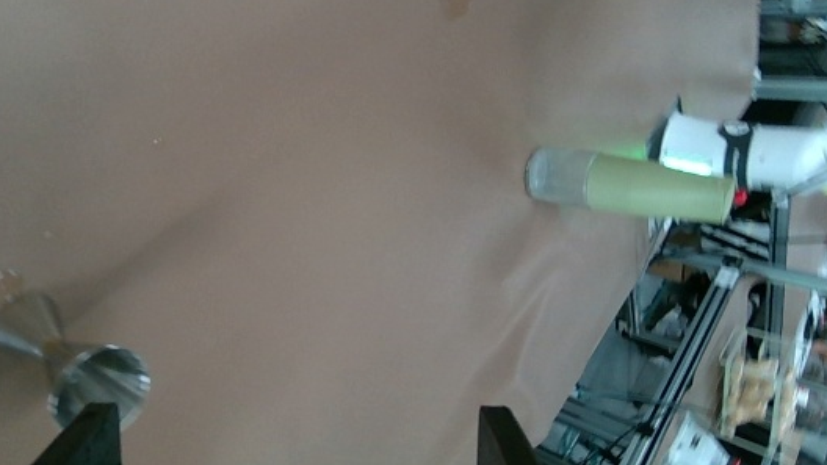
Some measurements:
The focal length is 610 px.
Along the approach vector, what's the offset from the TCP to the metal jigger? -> 13.8 cm.
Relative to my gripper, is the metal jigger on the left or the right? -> Left.
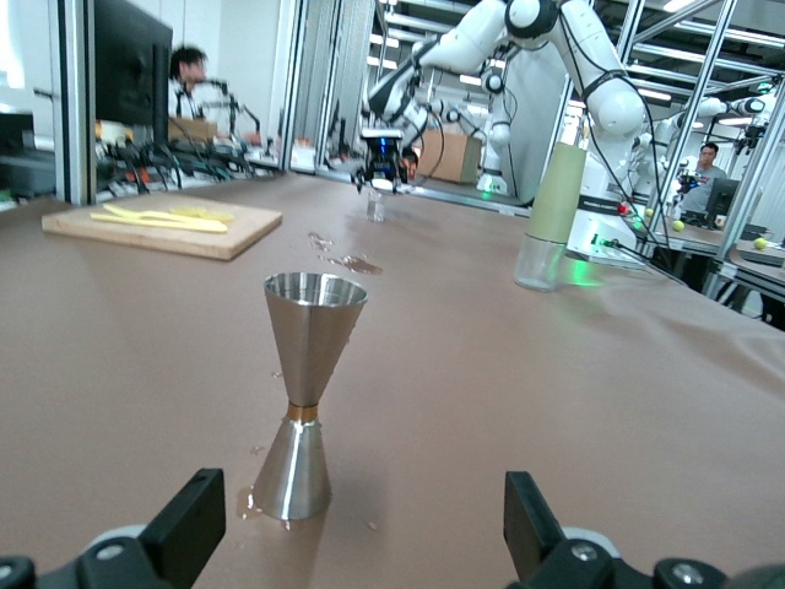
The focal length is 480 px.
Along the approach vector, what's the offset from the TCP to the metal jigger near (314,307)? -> 3.4 cm.
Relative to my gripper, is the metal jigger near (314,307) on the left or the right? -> Left.
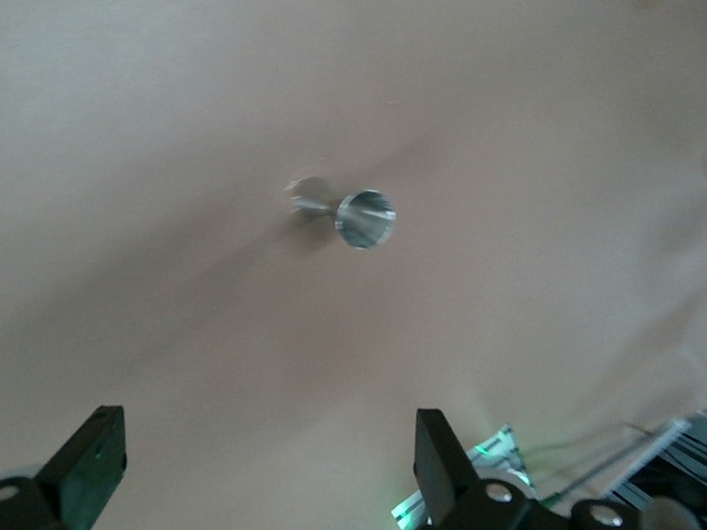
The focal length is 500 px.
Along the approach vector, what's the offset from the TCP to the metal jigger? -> 23.9 cm.
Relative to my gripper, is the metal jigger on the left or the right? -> Right.
